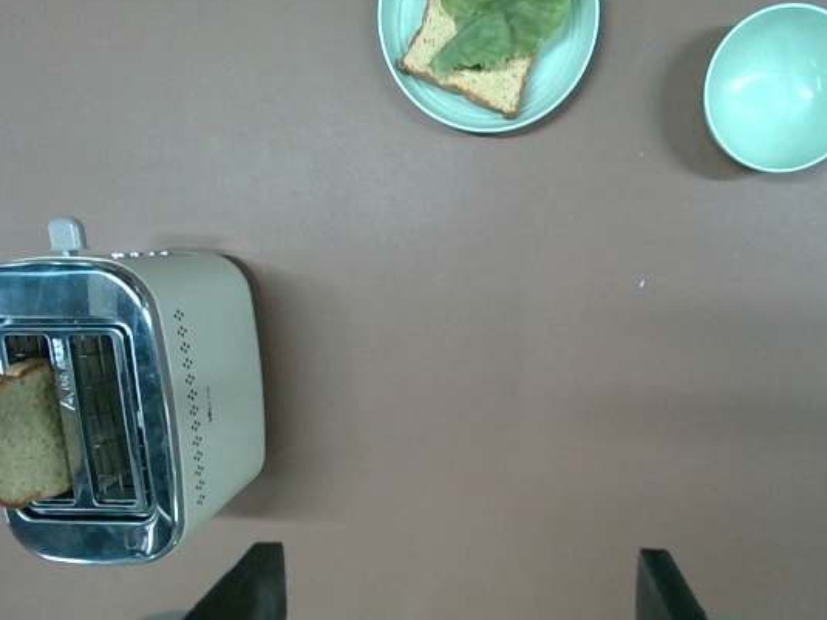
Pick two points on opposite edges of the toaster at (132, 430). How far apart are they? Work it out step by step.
True size ≈ 25.2 cm
Edge pixels: (127, 252), (137, 561)
Size in pixels = sqrt((137 - 127)^2 + (561 - 252)^2) = 309 px
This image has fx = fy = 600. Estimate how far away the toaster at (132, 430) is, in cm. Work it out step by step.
Depth = focal length * true size / size in pixels = 600 * 25.2 / 309 = 48.9 cm
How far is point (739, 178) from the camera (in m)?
0.57
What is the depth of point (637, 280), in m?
0.59
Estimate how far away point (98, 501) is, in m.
0.48
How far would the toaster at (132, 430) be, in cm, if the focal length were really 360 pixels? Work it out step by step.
Depth = focal length * true size / size in pixels = 360 * 25.2 / 309 = 29.4 cm
